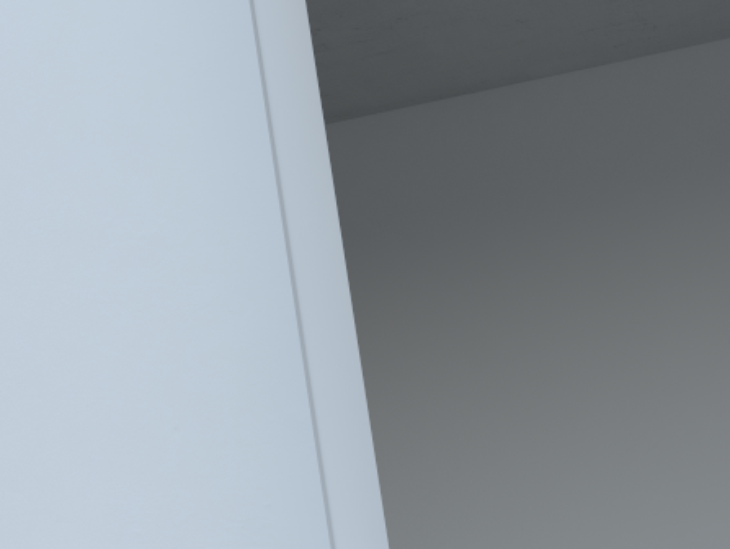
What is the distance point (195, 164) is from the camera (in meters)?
2.73

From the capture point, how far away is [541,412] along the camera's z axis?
8.01 metres

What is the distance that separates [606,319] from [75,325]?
5.54 meters

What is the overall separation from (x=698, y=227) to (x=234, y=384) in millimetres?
5622

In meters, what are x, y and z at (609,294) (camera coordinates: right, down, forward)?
(1.35, 0.11, 7.97)

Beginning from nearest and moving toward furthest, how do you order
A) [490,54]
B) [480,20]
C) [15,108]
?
1. [15,108]
2. [480,20]
3. [490,54]

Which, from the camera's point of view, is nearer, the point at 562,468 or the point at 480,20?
the point at 480,20

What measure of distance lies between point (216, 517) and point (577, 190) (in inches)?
223

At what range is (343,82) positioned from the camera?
7.62 meters

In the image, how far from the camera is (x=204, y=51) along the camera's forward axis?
2.74 metres

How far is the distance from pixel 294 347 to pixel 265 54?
56 cm

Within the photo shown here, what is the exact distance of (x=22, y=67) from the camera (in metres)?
2.84

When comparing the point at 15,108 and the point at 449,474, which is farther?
the point at 449,474

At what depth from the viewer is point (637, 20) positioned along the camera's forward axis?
731cm

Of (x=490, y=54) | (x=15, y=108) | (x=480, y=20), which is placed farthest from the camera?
(x=490, y=54)

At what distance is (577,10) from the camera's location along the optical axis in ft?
22.9

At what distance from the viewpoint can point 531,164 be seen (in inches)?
321

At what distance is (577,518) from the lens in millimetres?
7905

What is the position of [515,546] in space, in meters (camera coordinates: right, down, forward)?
(0.83, 1.51, 7.97)

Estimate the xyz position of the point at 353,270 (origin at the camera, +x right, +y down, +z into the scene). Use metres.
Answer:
(-0.07, -0.02, 8.35)

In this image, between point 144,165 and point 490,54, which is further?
point 490,54

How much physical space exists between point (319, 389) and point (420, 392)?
5.90 m

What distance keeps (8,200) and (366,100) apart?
17.6 feet
